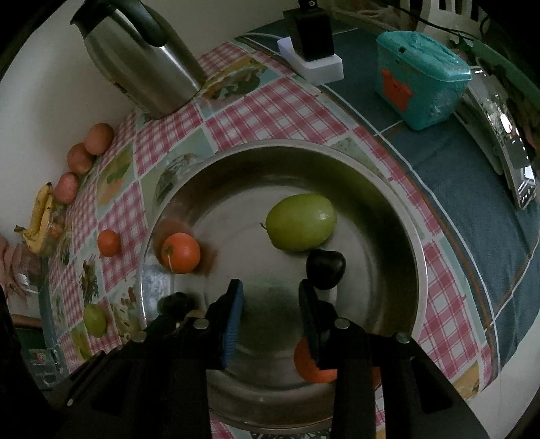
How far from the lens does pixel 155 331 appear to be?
0.241ft

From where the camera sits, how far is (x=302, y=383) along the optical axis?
0.13 m

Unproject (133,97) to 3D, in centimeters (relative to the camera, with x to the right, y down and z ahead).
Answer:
(-20.9, -20.8, 21.7)

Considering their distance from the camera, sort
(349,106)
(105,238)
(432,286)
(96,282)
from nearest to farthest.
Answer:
1. (432,286)
2. (349,106)
3. (105,238)
4. (96,282)

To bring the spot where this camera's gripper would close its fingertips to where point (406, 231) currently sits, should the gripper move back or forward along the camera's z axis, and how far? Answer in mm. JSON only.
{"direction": "back", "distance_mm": 19}

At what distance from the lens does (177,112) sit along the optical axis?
0.855 feet

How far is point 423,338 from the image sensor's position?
0.11 m

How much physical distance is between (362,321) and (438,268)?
0.250 ft

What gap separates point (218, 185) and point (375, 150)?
0.15 metres

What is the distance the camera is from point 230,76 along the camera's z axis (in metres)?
0.24

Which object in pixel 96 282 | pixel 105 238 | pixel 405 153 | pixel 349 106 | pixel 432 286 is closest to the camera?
pixel 432 286

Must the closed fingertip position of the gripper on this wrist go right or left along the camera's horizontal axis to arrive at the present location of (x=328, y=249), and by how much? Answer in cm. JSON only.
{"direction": "right", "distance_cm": 4.4}

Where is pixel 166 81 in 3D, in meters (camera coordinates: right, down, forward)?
(-0.149, -0.219, 0.215)

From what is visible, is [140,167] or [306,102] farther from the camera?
[140,167]

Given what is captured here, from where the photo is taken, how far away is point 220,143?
21.1 cm

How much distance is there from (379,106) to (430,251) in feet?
0.51

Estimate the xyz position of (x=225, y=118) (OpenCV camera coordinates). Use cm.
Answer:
(-5.3, -13.7, 21.9)

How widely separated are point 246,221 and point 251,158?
54 mm

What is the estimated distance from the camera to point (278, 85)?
21.0 cm

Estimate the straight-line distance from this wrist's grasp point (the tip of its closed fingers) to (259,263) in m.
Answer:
0.04

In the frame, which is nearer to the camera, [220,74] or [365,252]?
[365,252]

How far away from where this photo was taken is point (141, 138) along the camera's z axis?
0.895ft

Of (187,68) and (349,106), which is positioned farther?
(187,68)

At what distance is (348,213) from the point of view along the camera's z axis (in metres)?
0.15

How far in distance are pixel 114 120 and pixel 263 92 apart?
0.37m

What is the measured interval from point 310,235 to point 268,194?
0.06m

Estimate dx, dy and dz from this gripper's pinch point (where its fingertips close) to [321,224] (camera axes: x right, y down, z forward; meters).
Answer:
(0.033, -0.041, 0.002)
